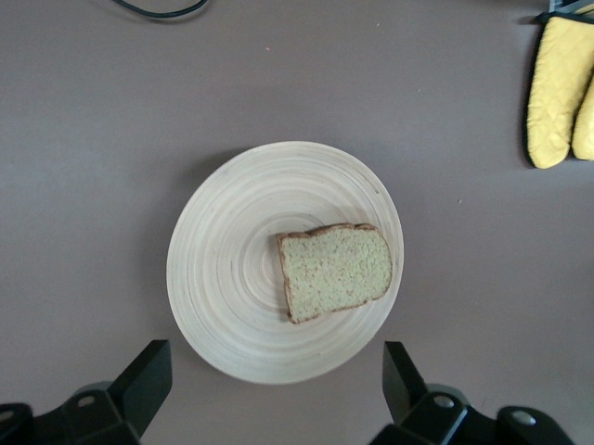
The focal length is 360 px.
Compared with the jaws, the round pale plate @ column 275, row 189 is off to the left.
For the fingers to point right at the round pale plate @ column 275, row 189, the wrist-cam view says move up.
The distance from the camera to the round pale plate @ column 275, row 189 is 43.2 cm.
